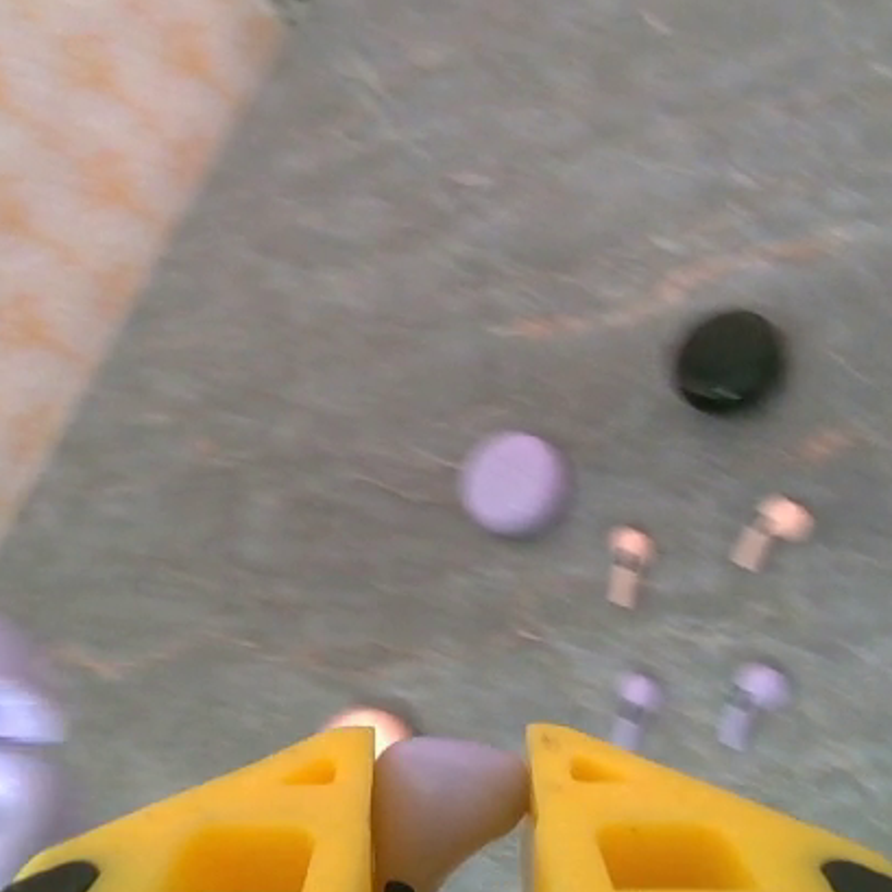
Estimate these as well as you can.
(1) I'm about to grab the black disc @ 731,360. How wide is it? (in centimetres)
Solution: About 4.6 cm
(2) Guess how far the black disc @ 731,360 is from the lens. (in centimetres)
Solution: About 36.4 cm
